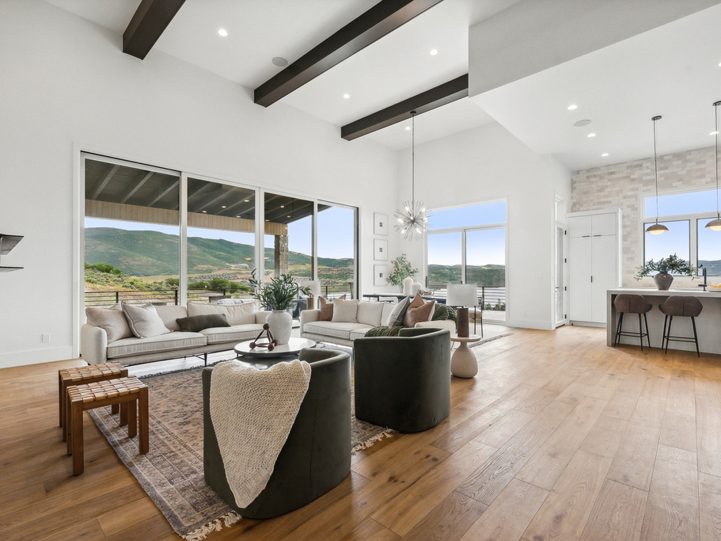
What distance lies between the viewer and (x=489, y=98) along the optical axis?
16.3 feet

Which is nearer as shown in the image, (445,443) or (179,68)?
(445,443)

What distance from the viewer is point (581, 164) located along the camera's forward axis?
7.70 meters

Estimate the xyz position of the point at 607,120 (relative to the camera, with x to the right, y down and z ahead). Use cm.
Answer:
(378, -228, 550)

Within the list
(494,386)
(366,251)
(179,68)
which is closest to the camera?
(494,386)

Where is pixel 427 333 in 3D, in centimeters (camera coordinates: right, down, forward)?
(49, 46, 263)

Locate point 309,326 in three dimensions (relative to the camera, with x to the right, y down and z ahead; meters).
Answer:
(-0.71, 0.79, 5.15)

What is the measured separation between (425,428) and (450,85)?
5662 mm

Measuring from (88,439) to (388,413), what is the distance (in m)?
2.01

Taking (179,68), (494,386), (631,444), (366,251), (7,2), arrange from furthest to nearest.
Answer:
(366,251)
(179,68)
(7,2)
(494,386)
(631,444)

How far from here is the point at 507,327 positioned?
7525 mm

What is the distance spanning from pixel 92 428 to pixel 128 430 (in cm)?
42

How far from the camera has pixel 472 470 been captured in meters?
2.02

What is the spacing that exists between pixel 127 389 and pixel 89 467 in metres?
0.44

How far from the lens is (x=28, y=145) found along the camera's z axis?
4.43m

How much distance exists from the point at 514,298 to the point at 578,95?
4.06 meters

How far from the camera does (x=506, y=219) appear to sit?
7.71 metres

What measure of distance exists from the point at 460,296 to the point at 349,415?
3494 millimetres

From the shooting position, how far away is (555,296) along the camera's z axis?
24.0ft

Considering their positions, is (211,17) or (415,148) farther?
(415,148)

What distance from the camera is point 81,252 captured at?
15.9 ft

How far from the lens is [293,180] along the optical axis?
717cm
